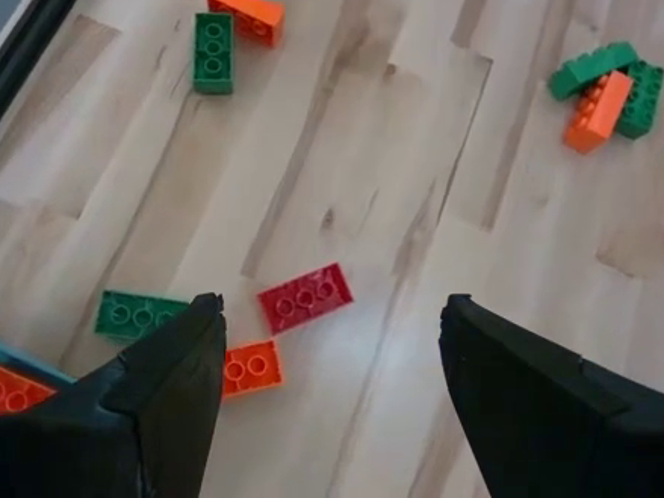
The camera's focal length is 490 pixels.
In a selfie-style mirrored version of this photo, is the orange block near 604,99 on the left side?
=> Yes
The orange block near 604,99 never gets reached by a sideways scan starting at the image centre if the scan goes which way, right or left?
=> Left
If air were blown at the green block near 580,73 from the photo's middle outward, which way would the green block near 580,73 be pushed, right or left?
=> Right
